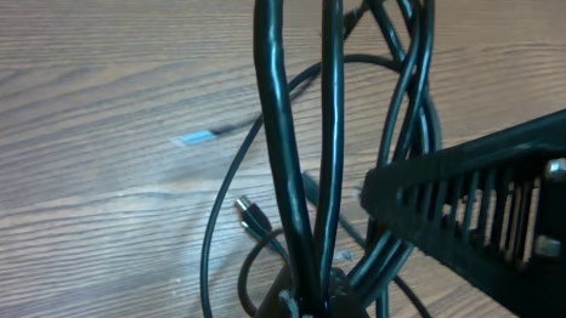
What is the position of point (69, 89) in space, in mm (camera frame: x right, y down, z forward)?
(-188, -62, 366)

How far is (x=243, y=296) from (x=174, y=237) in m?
0.079

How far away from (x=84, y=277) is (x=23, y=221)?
0.211 ft

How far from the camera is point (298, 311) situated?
2.85 inches

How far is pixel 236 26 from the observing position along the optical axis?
428mm

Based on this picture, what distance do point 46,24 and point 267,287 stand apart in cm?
31.4

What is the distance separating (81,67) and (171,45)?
83 mm

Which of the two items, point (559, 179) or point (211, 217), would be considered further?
point (211, 217)

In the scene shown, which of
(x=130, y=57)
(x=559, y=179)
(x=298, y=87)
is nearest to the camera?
(x=559, y=179)

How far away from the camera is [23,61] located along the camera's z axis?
0.363 meters

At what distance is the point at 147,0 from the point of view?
411mm

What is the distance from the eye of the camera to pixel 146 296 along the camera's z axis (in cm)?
33.6

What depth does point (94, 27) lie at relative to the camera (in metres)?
0.388

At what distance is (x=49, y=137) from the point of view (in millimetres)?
351

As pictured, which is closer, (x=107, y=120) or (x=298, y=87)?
(x=107, y=120)

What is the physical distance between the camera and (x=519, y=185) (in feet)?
0.367

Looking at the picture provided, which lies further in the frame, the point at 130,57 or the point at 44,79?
the point at 130,57

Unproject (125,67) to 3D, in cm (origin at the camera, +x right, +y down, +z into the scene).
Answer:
(-14.7, -8.7, 38.5)

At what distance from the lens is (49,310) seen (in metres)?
0.318

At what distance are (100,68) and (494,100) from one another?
0.466 m

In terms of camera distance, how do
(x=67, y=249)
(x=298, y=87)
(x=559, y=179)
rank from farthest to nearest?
1. (x=298, y=87)
2. (x=67, y=249)
3. (x=559, y=179)

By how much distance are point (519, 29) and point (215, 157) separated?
489mm

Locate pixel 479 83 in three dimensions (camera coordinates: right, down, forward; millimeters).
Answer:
(261, -101, 499)
